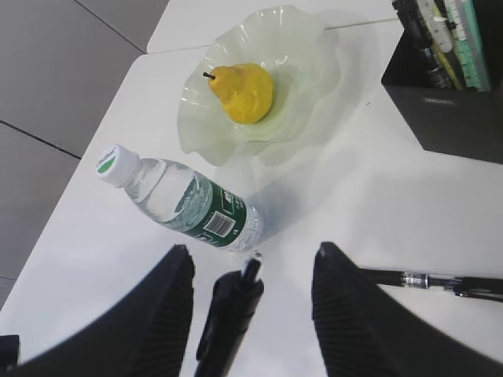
distance between the pen holder near (x=452, y=103) and the ruler near (x=438, y=27): 6.3 centimetres
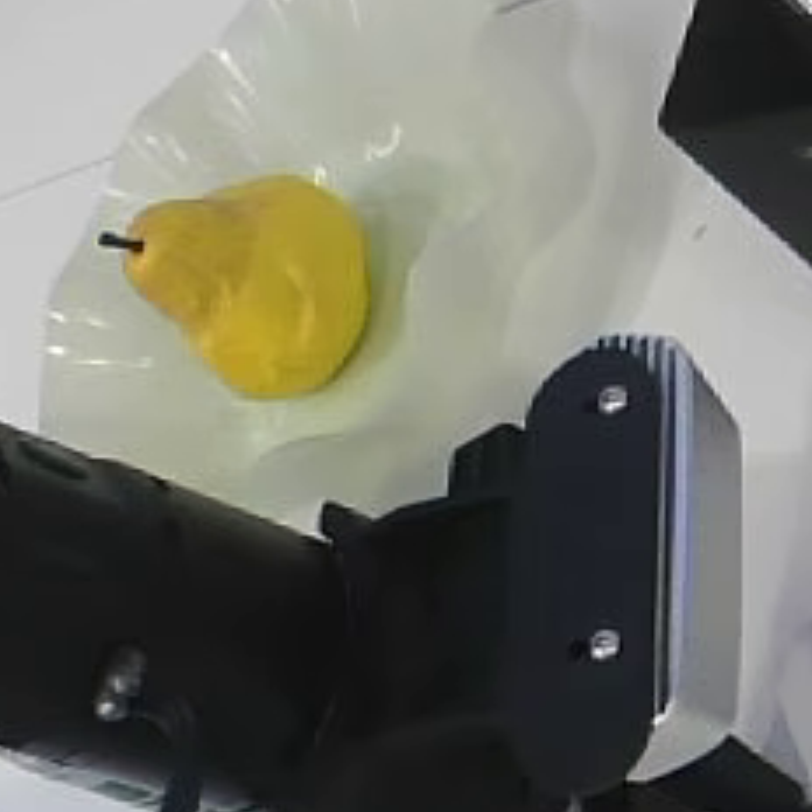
distance between the plate near (x=470, y=99) and the yellow pear near (x=253, y=281): 9.3 centimetres
